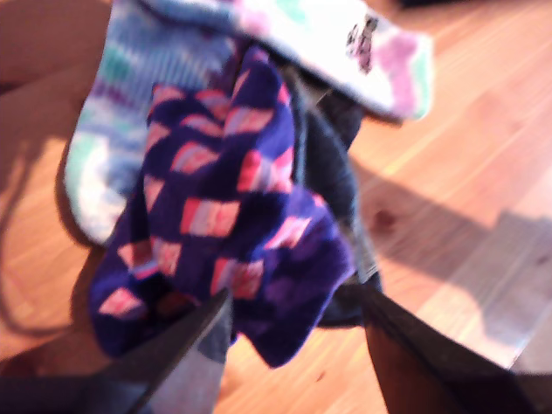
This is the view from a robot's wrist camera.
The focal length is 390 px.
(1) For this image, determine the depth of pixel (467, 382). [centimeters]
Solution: About 6.8cm.
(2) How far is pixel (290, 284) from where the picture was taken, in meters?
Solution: Estimated at 0.155m.
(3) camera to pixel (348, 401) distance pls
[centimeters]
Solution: The camera is 23.9cm from pixel (348, 401).
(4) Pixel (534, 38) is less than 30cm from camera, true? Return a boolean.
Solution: false
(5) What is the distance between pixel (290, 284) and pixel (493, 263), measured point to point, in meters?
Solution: Straight line: 0.229m.
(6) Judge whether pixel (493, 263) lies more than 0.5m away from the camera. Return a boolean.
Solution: false
